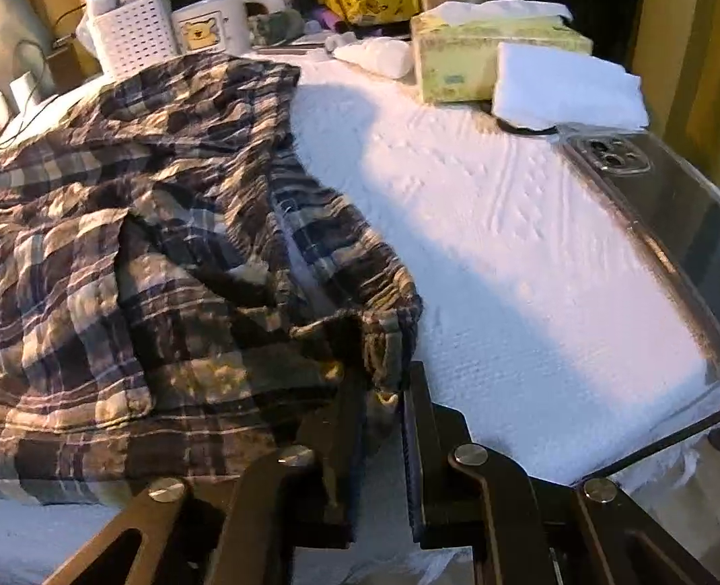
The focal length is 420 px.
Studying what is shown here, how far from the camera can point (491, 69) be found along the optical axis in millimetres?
236

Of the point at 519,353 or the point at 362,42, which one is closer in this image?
the point at 519,353

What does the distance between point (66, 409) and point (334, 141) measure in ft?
0.682

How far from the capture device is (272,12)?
0.430 metres

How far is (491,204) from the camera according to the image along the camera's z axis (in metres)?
0.188

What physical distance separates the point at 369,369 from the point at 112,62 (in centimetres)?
51.0

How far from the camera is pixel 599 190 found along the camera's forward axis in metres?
0.184

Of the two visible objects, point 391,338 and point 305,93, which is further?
point 305,93

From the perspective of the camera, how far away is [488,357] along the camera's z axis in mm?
137

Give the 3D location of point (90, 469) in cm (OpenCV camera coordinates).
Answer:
(-8.5, 5.7, 10.2)

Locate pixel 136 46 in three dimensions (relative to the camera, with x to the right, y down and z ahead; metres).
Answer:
(-0.278, -0.293, 0.388)

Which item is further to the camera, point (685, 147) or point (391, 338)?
point (685, 147)

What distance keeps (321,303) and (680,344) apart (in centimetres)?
13.8

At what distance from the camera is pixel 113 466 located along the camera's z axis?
0.103 meters

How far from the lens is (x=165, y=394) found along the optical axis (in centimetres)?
11.9

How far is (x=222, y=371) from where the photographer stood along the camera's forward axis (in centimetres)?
12.0
